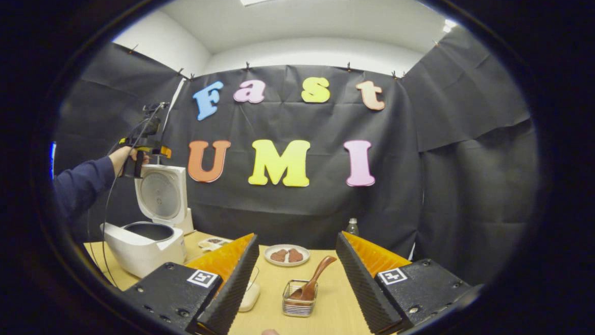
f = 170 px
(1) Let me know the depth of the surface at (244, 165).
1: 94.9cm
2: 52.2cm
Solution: 1
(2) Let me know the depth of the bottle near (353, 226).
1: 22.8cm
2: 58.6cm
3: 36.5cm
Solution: 2
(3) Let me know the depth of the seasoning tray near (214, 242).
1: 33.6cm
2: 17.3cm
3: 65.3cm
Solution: 3
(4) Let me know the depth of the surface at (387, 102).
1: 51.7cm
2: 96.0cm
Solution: 2
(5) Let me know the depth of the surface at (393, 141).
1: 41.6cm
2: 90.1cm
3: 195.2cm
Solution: 2
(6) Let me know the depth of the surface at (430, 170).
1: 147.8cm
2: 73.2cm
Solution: 2
